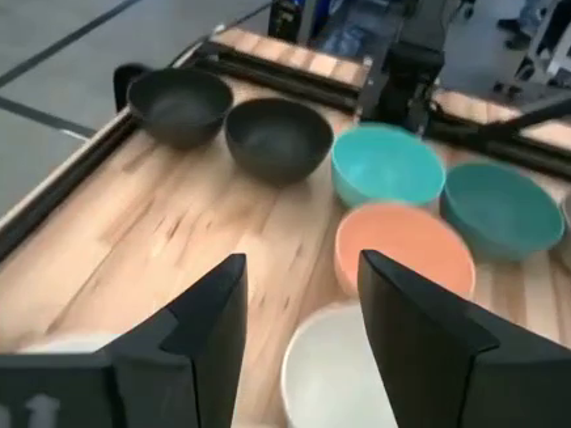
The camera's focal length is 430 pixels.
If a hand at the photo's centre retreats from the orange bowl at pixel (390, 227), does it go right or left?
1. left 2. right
1. left
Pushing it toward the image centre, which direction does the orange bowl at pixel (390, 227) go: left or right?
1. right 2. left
2. left
